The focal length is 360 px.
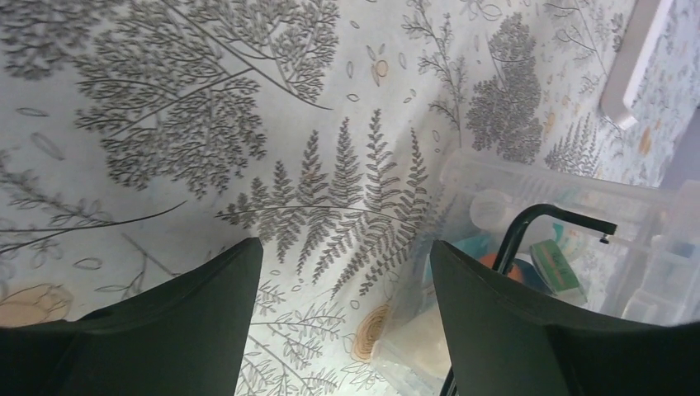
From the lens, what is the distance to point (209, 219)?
0.137m

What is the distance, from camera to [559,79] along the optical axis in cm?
28.7

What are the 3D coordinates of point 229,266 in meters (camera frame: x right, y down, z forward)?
(-0.038, 0.020, 0.110)

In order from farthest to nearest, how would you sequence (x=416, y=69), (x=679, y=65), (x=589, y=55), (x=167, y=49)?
(x=679, y=65), (x=589, y=55), (x=416, y=69), (x=167, y=49)

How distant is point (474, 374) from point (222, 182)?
0.353 ft

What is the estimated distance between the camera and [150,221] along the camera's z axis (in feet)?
0.407

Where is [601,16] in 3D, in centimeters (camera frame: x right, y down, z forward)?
(21.5, -16.0, 30.2)

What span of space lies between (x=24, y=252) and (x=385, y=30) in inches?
6.24

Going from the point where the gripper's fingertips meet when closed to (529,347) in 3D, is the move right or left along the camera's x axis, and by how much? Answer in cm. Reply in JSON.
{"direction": "right", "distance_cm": 3.7}

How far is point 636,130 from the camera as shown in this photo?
47.0 cm

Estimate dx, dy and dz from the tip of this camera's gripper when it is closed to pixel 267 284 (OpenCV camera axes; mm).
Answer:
(-37, 19, 14)

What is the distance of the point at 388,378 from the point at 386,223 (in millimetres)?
104

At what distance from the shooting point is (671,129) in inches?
23.39

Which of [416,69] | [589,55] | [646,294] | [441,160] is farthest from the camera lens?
[589,55]

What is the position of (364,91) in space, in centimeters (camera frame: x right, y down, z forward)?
(0.6, -5.2, 16.6)

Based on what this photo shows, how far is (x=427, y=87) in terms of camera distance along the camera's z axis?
192mm

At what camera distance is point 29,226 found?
0.339ft

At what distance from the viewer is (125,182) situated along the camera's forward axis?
4.55 inches

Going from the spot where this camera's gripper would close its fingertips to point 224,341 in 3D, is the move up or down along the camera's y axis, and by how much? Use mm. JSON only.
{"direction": "down", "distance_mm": 23}

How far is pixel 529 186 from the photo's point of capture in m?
0.208

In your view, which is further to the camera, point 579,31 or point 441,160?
point 579,31

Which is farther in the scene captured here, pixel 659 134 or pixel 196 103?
pixel 659 134

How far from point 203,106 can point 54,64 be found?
4.1 cm

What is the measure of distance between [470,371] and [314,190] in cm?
9.7

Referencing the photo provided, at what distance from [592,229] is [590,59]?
0.240 meters

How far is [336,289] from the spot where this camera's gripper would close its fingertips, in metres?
0.053

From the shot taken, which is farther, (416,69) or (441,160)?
(441,160)
